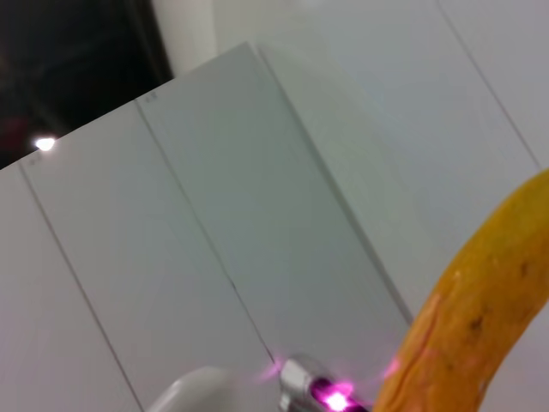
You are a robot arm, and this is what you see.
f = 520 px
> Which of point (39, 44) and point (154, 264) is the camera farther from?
point (39, 44)
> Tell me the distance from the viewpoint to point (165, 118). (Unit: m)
1.35m
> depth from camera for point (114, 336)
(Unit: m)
1.31m
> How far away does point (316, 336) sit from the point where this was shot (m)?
1.27m
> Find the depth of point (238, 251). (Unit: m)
1.31m
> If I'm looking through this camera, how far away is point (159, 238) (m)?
1.33m
